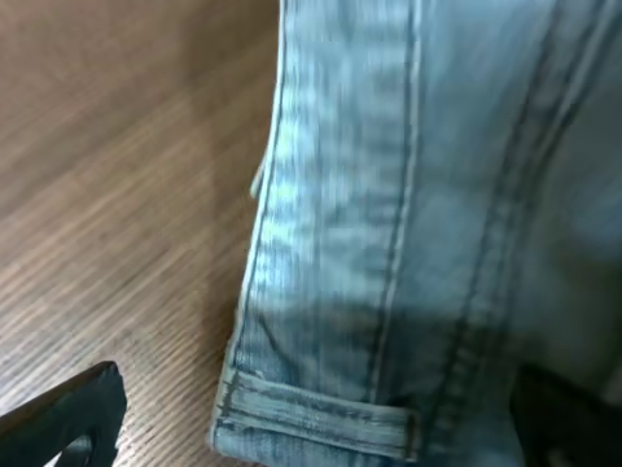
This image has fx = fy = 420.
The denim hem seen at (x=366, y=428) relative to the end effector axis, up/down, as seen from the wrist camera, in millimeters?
down: 31 mm
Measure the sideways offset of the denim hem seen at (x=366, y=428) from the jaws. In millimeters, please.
right: 14 mm
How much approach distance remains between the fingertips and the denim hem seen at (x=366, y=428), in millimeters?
13 mm
